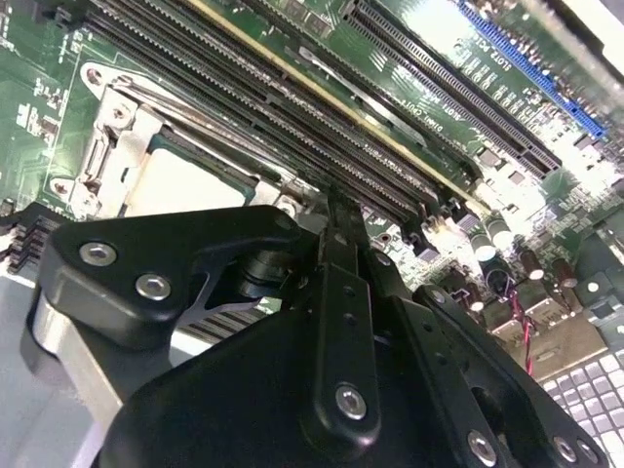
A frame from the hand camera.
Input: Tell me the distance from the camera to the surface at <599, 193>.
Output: 5.9 in
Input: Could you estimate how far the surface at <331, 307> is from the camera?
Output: 3.3 in
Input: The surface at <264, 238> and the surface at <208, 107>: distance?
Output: 2.4 in
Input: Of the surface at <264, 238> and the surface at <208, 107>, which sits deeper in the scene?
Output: The surface at <208, 107>
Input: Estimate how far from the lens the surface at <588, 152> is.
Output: 5.5 in
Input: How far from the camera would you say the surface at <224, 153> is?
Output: 5.8 in
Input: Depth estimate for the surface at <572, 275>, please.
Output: 6.5 in
